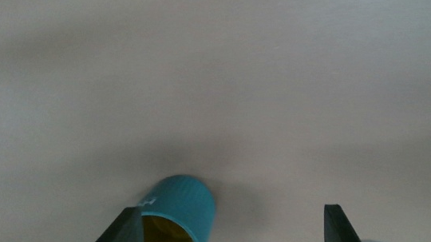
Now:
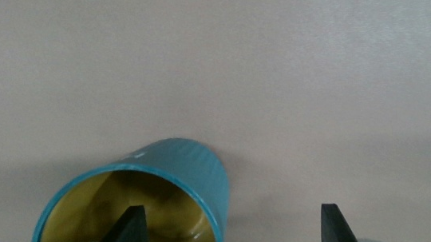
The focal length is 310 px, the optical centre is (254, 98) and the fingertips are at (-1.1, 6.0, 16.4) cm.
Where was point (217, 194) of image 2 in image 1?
[203, 221]
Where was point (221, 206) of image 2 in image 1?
[205, 231]
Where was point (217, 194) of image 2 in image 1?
[203, 221]
